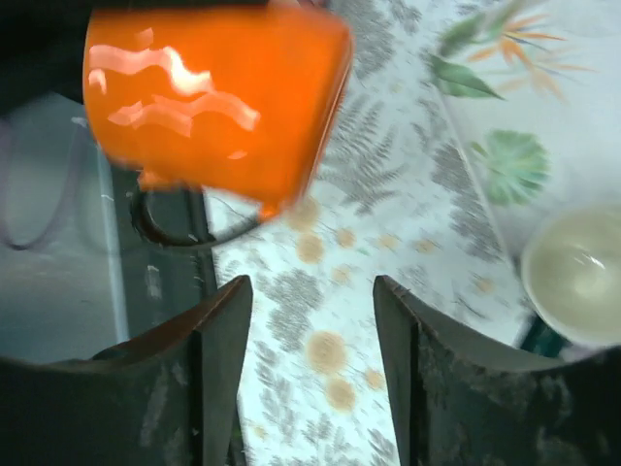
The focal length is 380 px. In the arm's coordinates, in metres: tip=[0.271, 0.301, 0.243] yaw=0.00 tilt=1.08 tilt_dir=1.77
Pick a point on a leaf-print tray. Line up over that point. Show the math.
Leaf-print tray: at (527, 77)
Spot straight below the gripper: (397, 295)
Gap right in the image ~ 0.126 m
Gap up in the image ~ 0.192 m
Image right, in the arm's axes = (cos(yaw), sin(yaw)) = (cos(0.00), sin(0.00)) = (1.000, 0.000)
Image up, in the arm's axes = (-sin(yaw), cos(yaw)) = (0.000, 1.000)
Move = gap right * image right + gap up * image up = 0.126 * (1.000, 0.000) + 0.192 * (0.000, 1.000) = (0.126, 0.192) m
Target = tip + move = (0.271, 0.301) + (0.126, 0.192) = (0.397, 0.493) m
Length of the move = sqrt(0.126**2 + 0.192**2) = 0.230 m
Lined up already (within 0.02 m)? 0.230 >= 0.02, so no
